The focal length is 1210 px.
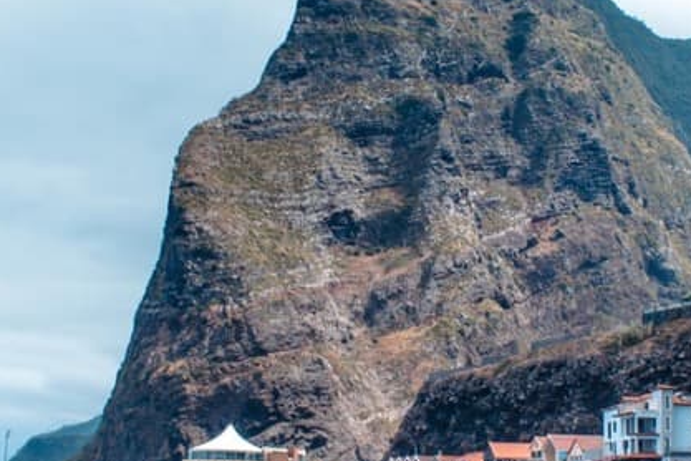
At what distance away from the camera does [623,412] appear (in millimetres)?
71743

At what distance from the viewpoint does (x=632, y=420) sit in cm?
7061

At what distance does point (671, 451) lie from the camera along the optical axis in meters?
66.2

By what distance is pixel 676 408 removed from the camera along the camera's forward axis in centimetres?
6965

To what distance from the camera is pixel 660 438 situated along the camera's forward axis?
68.8 meters
